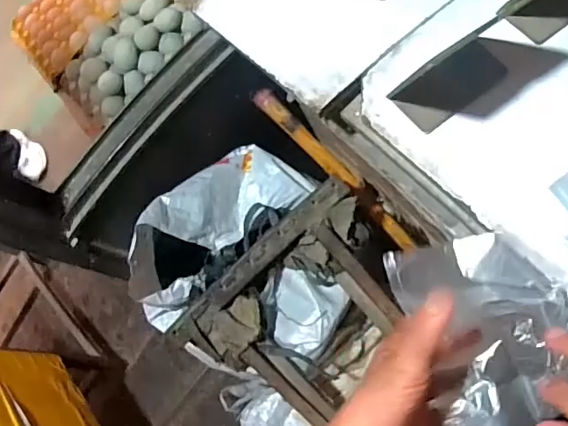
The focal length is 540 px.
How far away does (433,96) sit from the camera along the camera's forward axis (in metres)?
0.50

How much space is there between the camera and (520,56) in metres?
0.49

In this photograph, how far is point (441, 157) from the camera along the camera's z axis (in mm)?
481

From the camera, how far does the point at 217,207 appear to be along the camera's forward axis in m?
0.76

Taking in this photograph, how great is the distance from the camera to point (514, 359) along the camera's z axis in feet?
1.28

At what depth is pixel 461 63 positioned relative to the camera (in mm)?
502
